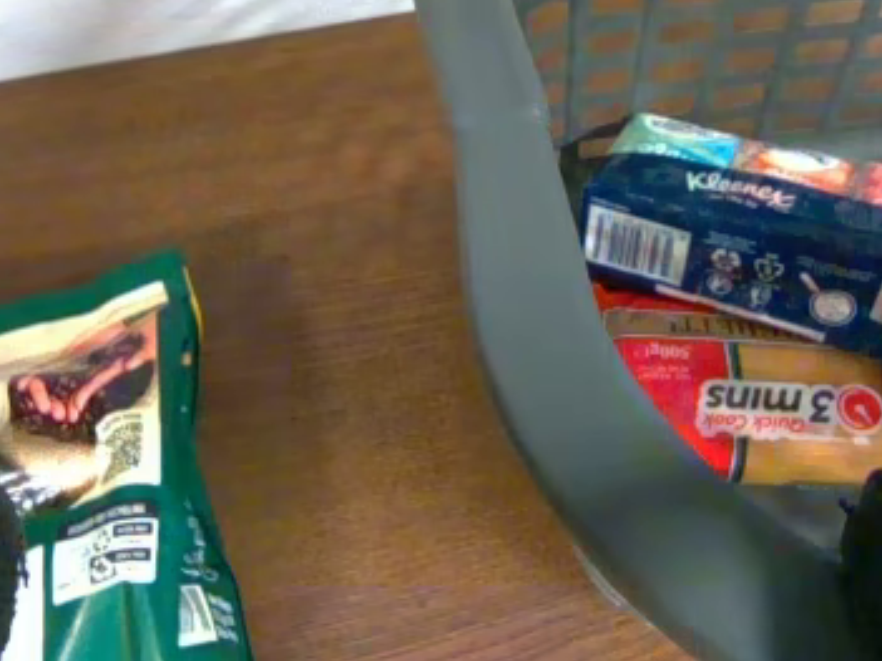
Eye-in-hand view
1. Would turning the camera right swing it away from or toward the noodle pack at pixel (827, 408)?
toward
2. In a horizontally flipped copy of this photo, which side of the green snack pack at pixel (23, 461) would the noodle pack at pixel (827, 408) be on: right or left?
left
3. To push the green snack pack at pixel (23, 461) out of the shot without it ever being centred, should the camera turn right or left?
right
